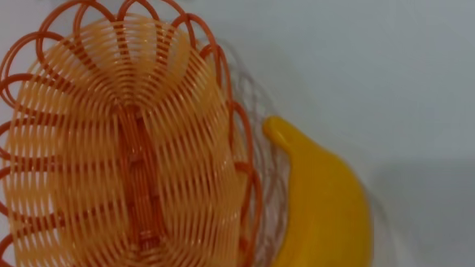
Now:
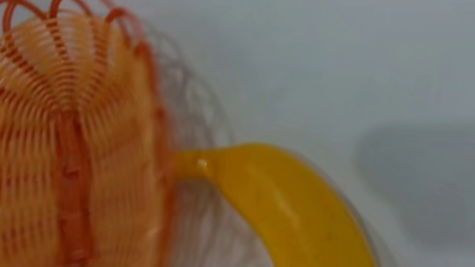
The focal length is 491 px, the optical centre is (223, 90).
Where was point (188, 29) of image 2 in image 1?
[243, 44]
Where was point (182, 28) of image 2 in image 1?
[238, 42]
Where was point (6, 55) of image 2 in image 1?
[73, 52]
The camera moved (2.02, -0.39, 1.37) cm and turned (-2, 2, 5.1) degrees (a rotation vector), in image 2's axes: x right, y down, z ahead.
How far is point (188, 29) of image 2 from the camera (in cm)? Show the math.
Same point in image 1: (243, 44)
Lens distortion: small
Without the rotation = (243, 44) rotated by (2, -2, -5.1) degrees = (221, 26)
Parallax in x = 221 - 188 = 33 px
Pixels from centre = 221 - 223 = -2 px
Depth = (focal length * move right - pixels from centre * move ahead) / parallax = (491 * 2.02 - (-2) * 1.37) / 33 = (991.82 - (-2.74)) / 33 = 994.56 / 33 = 30.1 cm
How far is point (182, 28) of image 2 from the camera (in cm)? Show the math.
Same point in image 1: (238, 42)
Lens distortion: small
Without the rotation = (238, 42) rotated by (2, -2, -5.1) degrees = (216, 24)
Parallax in x = 216 - 182 = 34 px
Pixels from centre = 216 - 223 = -7 px
Depth = (focal length * move right - pixels from centre * move ahead) / parallax = (491 * 2.02 - (-7) * 1.37) / 34 = (991.82 - (-9.59)) / 34 = 1001.41 / 34 = 29.5 cm
